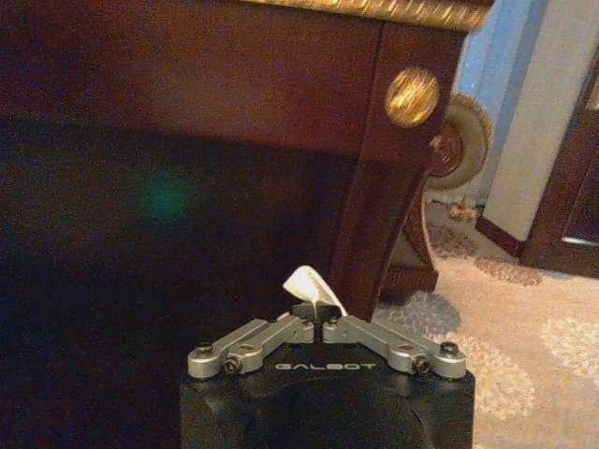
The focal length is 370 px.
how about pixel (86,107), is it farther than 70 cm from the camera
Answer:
No
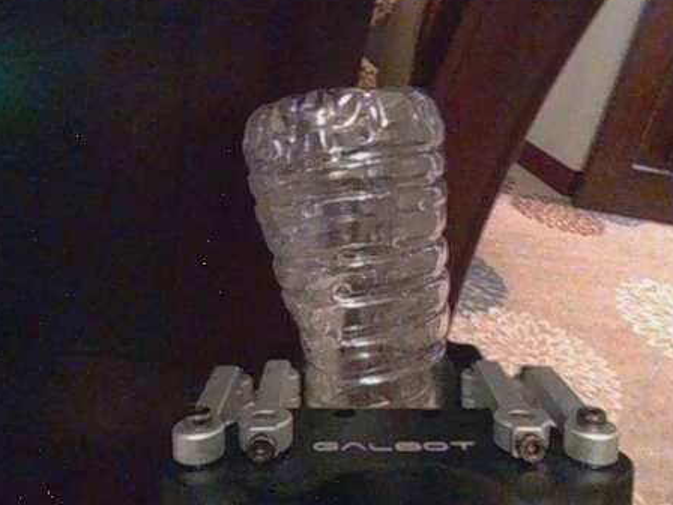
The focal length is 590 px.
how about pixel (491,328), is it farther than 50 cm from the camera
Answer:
Yes
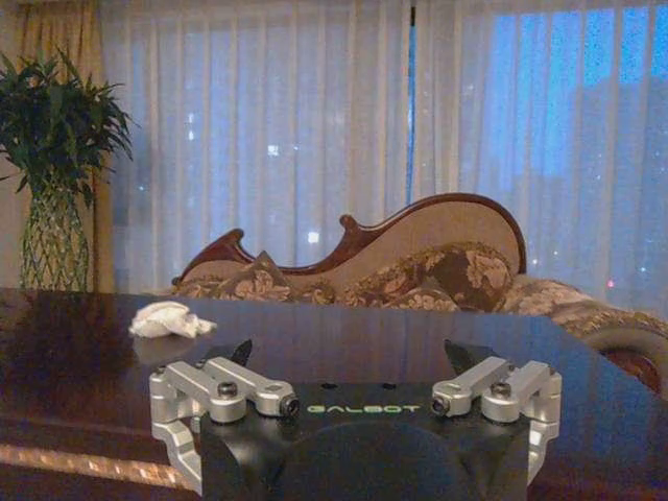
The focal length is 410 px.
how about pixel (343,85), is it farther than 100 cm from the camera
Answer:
Yes
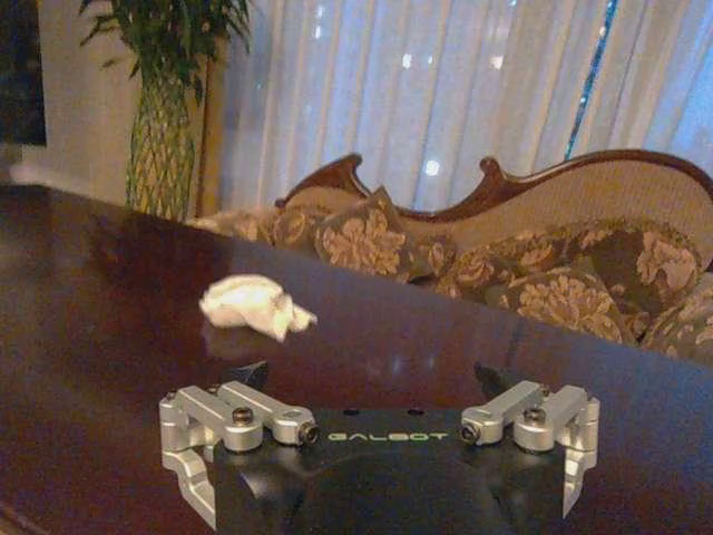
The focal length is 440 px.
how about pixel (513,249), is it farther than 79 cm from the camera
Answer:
Yes
